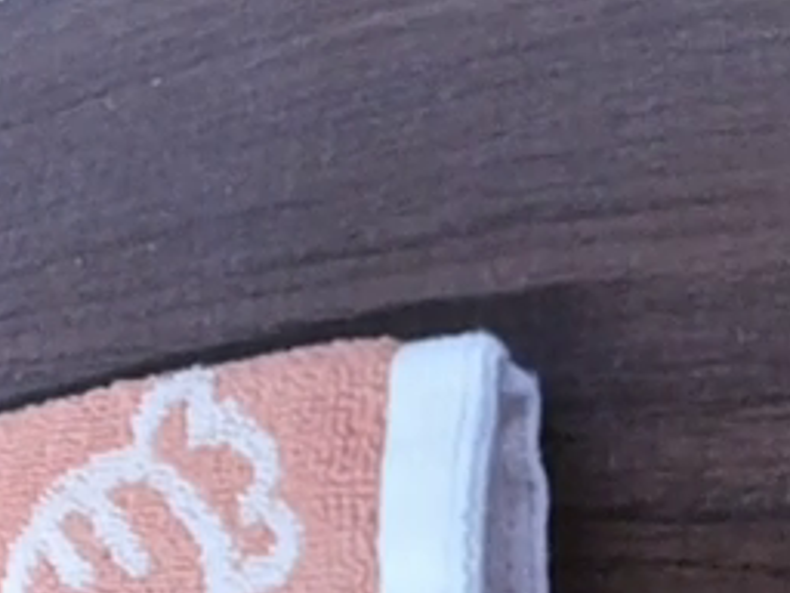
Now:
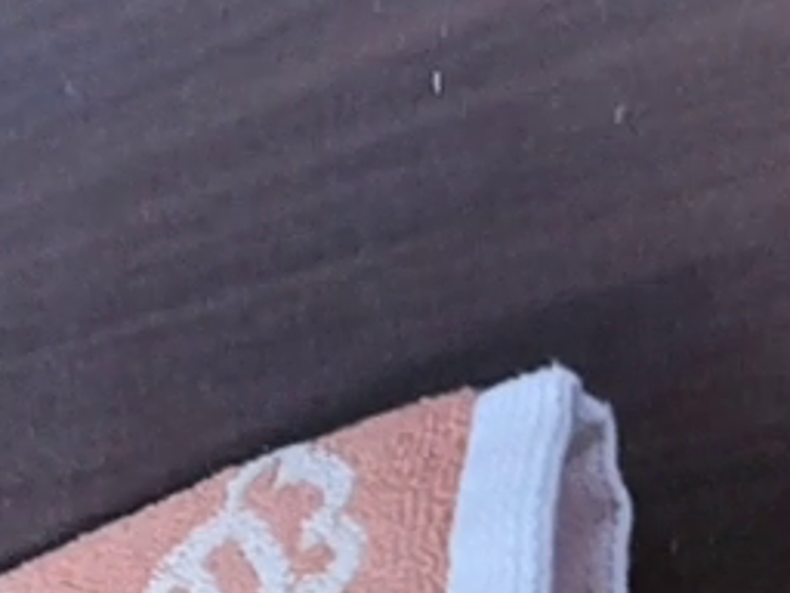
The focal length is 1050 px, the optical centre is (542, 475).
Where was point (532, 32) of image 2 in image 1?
out of view
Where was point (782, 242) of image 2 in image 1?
out of view
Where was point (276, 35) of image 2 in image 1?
out of view
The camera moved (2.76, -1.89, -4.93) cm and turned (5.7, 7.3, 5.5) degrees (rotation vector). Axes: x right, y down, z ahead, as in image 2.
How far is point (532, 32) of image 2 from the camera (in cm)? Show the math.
Match in image 1: out of view, so can't triangulate
Estimated depth ≈ 18.7 cm
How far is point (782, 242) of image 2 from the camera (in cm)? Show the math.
Match in image 1: out of view, so can't triangulate
Estimated depth ≈ 16.2 cm
